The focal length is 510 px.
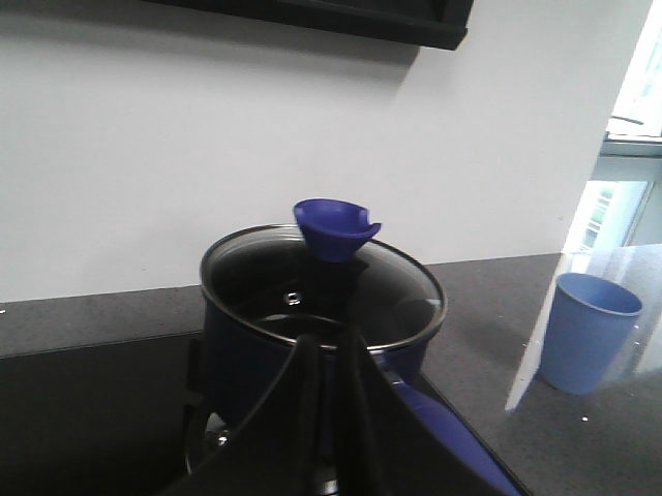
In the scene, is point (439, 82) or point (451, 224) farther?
point (451, 224)

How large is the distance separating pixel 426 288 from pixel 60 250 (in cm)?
38.5

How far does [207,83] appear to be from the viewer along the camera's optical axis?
52.5 centimetres

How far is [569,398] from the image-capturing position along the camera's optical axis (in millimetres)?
485

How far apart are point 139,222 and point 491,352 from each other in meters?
0.402

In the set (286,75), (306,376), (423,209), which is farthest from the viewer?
(423,209)

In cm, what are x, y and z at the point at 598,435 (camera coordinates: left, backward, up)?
(-23.2, -44.6, -18.4)

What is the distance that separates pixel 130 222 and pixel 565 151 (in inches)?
25.25

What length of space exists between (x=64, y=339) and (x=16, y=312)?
0.070 meters

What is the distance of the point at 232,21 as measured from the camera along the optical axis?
0.511 metres

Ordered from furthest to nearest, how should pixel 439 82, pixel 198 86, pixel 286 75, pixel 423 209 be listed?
pixel 423 209
pixel 439 82
pixel 286 75
pixel 198 86

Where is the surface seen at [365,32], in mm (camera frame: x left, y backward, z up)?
(-34, -515, 195)

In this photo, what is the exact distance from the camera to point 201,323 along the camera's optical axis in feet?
1.740

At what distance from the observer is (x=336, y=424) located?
91 millimetres

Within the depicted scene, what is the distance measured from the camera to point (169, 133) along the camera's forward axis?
528mm

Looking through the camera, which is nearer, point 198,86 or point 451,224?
point 198,86

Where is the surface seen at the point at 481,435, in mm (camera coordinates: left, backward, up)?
(-125, -427, -176)

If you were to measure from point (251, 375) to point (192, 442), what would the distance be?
11.6cm

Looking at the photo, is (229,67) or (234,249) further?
(229,67)

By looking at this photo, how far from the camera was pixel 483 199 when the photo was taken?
767mm

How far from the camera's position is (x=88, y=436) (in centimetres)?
38.3

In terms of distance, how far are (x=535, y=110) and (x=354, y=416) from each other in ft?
2.439

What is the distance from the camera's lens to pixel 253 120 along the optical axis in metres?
0.563
